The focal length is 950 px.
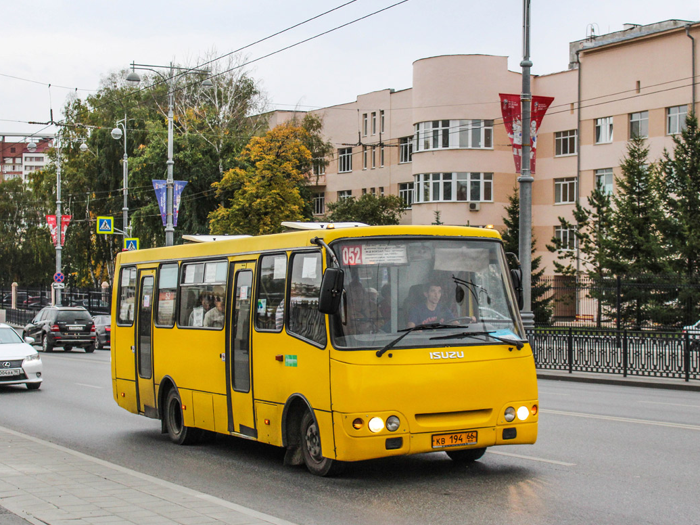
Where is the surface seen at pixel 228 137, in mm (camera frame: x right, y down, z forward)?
(-7331, -7600, 57801)

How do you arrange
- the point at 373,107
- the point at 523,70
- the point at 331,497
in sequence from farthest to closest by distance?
the point at 373,107 > the point at 523,70 > the point at 331,497

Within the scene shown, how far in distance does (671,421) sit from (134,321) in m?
7.69

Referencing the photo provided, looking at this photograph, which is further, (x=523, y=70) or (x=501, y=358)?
(x=523, y=70)

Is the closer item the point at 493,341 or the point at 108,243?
the point at 493,341

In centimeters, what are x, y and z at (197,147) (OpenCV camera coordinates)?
(-912, -691, 5724)

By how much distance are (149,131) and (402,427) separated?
2052 inches

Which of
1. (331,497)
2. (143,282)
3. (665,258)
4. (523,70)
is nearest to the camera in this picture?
(331,497)

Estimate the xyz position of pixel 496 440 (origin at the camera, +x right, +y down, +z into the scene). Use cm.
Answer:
(136, 165, 884)

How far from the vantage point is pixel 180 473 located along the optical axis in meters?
9.97

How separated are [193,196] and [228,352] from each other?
47041 mm

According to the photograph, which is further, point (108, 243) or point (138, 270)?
point (108, 243)

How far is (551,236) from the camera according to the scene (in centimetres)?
5608

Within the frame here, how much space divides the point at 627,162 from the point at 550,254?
15.9 m

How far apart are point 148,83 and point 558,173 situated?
2909 cm

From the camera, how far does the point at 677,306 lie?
81.4 ft

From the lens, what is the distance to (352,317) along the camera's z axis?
8.68m

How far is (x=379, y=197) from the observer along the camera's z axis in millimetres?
59732

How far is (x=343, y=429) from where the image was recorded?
845 centimetres

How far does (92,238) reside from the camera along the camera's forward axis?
6764cm

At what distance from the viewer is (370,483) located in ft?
29.3

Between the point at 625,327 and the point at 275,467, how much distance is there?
53.0 ft

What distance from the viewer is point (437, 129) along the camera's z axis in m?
55.1
